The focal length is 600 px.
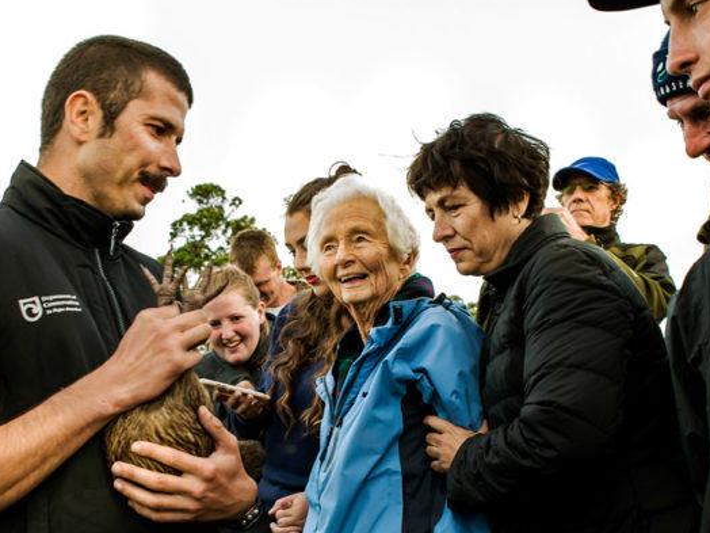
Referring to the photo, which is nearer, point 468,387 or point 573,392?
point 573,392

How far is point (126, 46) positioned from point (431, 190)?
142cm

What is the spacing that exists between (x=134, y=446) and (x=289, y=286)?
4.57 m

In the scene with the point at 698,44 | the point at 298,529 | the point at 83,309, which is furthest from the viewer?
the point at 298,529

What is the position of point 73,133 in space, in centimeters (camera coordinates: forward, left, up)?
(239, 106, 50)

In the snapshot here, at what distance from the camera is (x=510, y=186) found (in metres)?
2.71

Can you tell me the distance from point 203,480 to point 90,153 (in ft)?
4.18

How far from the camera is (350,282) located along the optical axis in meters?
3.16

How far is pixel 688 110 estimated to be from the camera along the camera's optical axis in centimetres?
247

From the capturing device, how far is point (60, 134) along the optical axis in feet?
7.95

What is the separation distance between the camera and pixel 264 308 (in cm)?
582

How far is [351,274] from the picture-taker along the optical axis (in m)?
3.14

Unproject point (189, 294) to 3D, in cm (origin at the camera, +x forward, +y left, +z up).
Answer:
(228, 61, -11)

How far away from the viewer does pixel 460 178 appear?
277 centimetres

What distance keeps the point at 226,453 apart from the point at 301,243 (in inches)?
94.1

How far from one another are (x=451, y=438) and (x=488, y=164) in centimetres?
124

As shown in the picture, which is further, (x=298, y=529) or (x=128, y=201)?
(x=298, y=529)

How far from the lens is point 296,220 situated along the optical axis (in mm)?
4400

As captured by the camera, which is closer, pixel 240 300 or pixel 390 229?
pixel 390 229

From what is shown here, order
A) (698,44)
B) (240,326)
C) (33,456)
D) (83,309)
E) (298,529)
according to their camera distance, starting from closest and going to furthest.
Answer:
(698,44), (33,456), (83,309), (298,529), (240,326)

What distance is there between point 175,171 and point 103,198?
0.29 m

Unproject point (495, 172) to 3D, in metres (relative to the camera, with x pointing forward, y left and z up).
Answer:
(2.70, -0.64, 0.43)

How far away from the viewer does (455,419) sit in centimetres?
234
